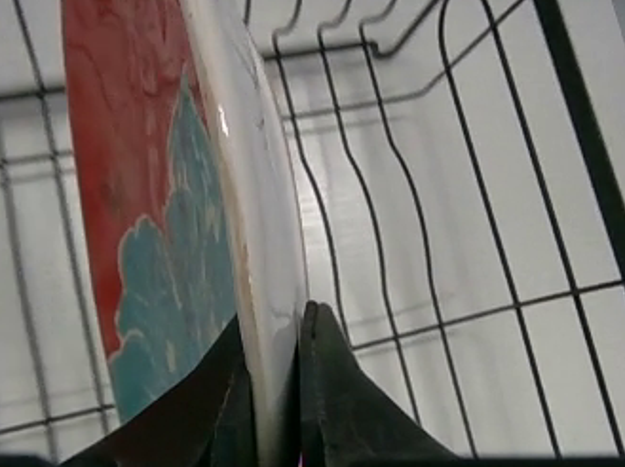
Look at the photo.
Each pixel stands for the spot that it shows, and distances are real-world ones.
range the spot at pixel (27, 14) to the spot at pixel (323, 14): 17.3 cm
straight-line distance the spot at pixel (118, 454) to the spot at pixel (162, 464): 0.6 cm
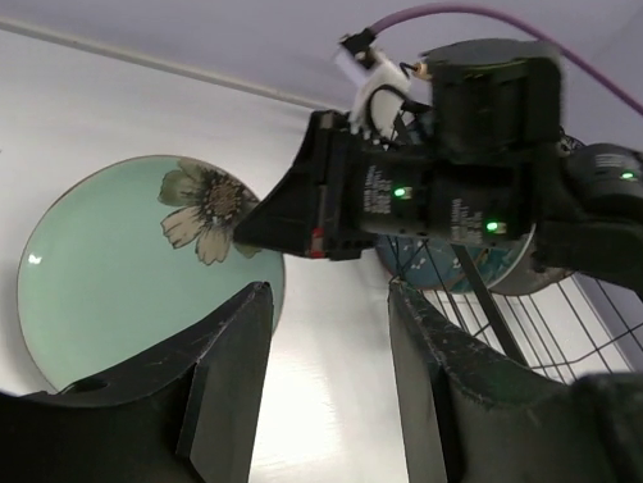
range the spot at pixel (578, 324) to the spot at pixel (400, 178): 61.2 cm
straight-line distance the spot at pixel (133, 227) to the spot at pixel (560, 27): 80.5 cm
